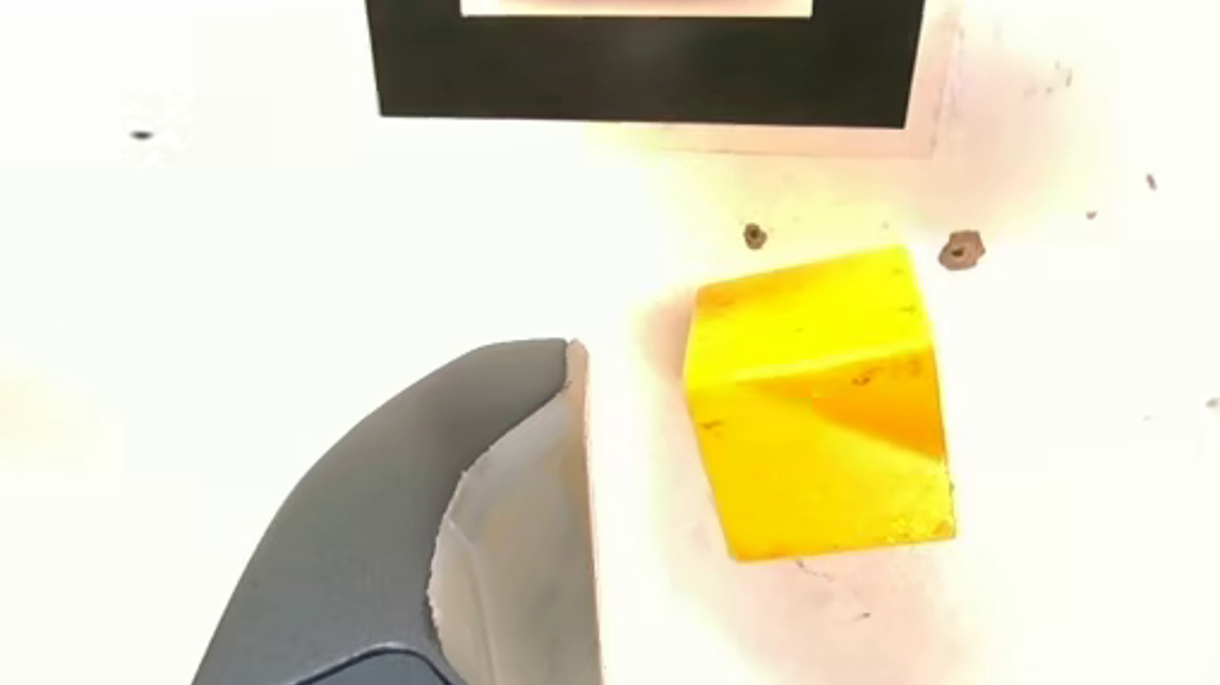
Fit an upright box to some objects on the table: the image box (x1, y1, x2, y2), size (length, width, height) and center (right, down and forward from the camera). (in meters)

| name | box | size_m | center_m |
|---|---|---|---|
| yellow cube | [686, 247, 954, 560] | [0.041, 0.039, 0.040] | [0.039, 0.010, 0.177] |

